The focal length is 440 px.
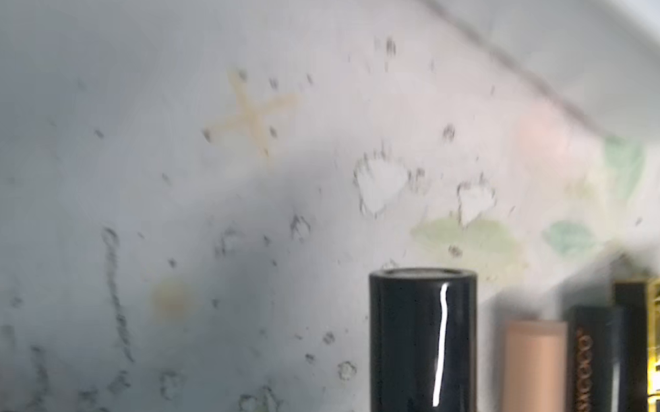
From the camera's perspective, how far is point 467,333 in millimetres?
75

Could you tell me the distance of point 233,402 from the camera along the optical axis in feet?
0.507

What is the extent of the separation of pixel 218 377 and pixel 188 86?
0.094 m

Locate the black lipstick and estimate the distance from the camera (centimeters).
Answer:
[423, 381], 7.3 centimeters

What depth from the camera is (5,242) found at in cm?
16.7

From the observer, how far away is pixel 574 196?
158 mm

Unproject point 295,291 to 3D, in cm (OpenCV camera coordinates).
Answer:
(-1.1, 2.9, 15.9)

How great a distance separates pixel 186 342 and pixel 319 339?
0.143 feet

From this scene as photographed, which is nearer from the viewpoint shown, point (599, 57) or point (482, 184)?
point (599, 57)

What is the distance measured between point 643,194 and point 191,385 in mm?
180

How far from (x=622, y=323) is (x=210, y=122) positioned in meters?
0.158

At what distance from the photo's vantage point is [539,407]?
0.133 meters

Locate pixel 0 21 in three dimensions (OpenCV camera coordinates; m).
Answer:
(-0.102, -0.054, 0.178)

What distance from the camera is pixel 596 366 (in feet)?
0.437

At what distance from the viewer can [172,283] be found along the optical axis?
16.2 centimetres

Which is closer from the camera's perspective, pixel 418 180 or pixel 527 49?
pixel 527 49

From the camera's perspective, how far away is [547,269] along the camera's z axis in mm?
155

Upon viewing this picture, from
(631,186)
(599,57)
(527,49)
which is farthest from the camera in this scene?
(631,186)
